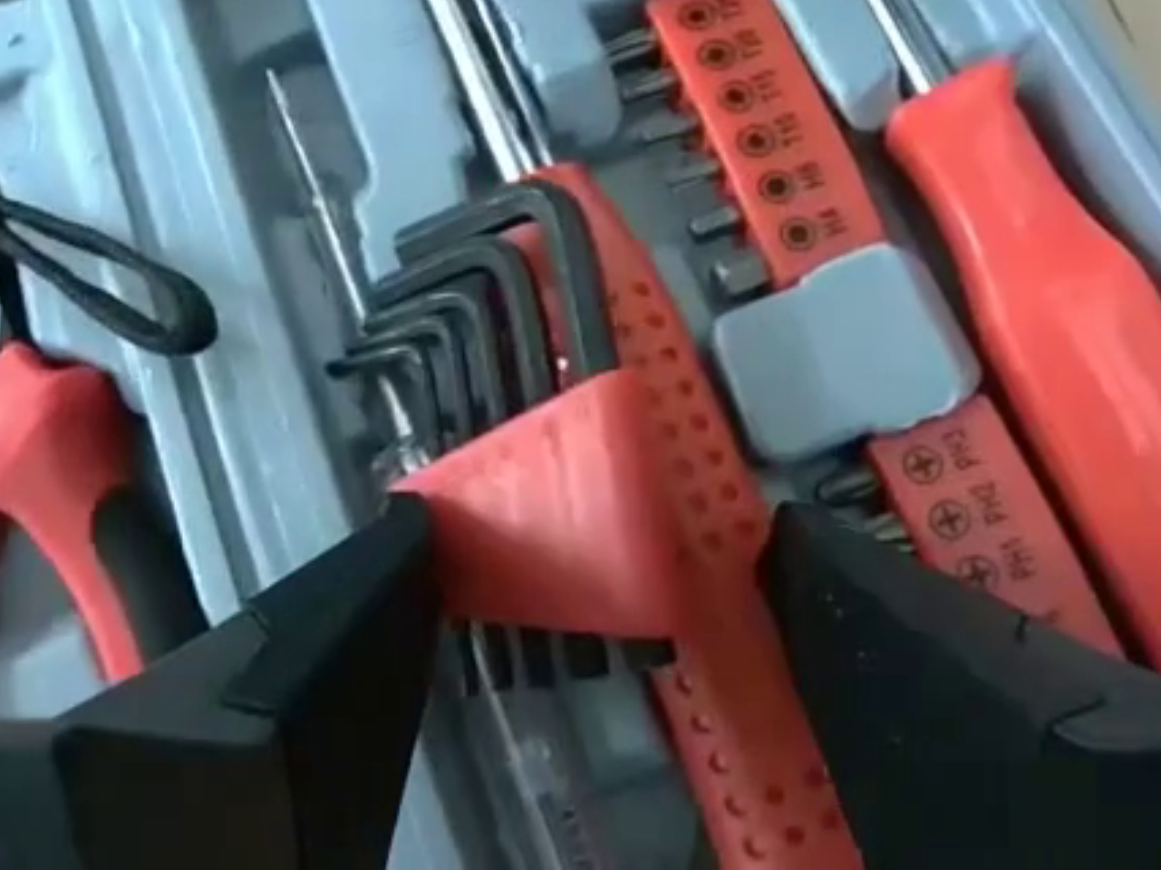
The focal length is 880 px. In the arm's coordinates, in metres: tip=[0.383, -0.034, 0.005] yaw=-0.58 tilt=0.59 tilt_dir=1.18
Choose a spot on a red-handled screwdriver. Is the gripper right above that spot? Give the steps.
Red-handled screwdriver: pixel (1088, 395)
Going straight down, the gripper lands at: (618, 543)
Gap right in the image ≈ 0.056 m
Gap up in the image ≈ 0.016 m
Image right, in the arm's axes = (cos(yaw), sin(yaw)) = (cos(-0.58), sin(-0.58)) = (0.836, -0.548)
Image up, in the arm's axes = (-sin(yaw), cos(yaw)) = (0.548, 0.836)
Move = gap right × image right + gap up × image up = 0.056 × (0.836, -0.548) + 0.016 × (0.548, 0.836) = (0.056, -0.017) m
New position = tip + move = (0.383, -0.034) + (0.056, -0.017) = (0.439, -0.051) m
Distance to move = √(0.056² + (-0.017)²) = 0.059 m
Lined up (within 0.02 m)? 0.059 ≥ 0.02, so no
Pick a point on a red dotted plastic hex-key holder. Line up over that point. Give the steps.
Red dotted plastic hex-key holder: pixel (596, 504)
Going straight down, the gripper lands at: (618, 543)
Gap right in the image ≈ -0.002 m
Gap up in the image ≈ 0.003 m
Image right, in the arm's axes = (cos(yaw), sin(yaw)) = (cos(-0.58), sin(-0.58)) = (0.836, -0.548)
Image up, in the arm's axes = (-sin(yaw), cos(yaw)) = (0.548, 0.836)
Move = gap right × image right + gap up × image up = -0.002 × (0.836, -0.548) + 0.003 × (0.548, 0.836) = (0.000, 0.004) m
New position = tip + move = (0.383, -0.034) + (0.000, 0.004) = (0.383, -0.030) m
Distance to move = √(0.000² + 0.004²) = 0.004 m
Lined up before the move (within 0.02 m)? 0.004 < 0.02, so yes
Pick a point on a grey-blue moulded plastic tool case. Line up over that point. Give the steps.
Grey-blue moulded plastic tool case: pixel (243, 335)
Going straight down, the gripper lands at: (618, 543)
Gap right in the image ≈ -0.051 m
Gap up in the image ≈ 0.028 m
Image right, in the arm's axes = (cos(yaw), sin(yaw)) = (cos(-0.58), sin(-0.58)) = (0.836, -0.548)
Image up, in the arm's axes = (-sin(yaw), cos(yaw)) = (0.548, 0.836)
Move = gap right × image right + gap up × image up = -0.051 × (0.836, -0.548) + 0.028 × (0.548, 0.836) = (-0.027, 0.051) m
New position = tip + move = (0.383, -0.034) + (-0.027, 0.051) = (0.356, 0.017) m
Distance to move = √((-0.027)² + 0.051²) = 0.058 m
Lined up before the move (within 0.02 m)? 0.058 ≥ 0.02, so no
